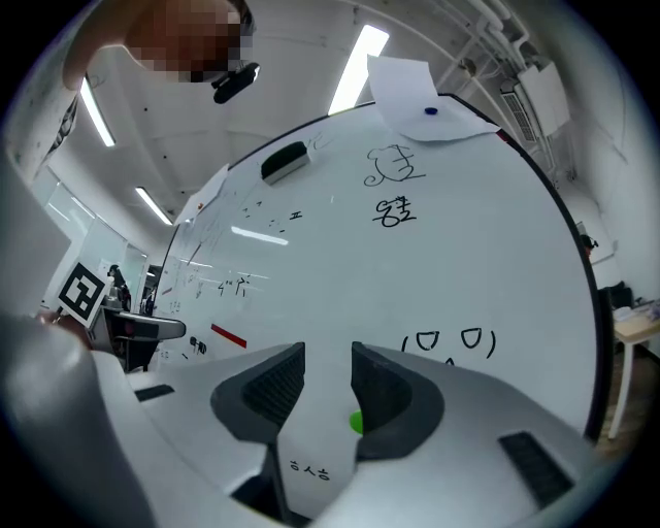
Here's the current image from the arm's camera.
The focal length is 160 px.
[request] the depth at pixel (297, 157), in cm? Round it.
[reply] It's about 27 centimeters away.
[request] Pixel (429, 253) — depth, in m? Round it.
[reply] The depth is 0.14 meters.
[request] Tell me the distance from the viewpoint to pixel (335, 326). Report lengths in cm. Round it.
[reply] The depth is 16 centimeters.
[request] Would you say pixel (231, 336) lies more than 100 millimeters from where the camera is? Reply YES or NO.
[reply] YES
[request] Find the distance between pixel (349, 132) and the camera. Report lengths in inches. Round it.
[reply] That's 11 inches.
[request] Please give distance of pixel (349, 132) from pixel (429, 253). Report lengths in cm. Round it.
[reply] Best guess: 32 centimeters.
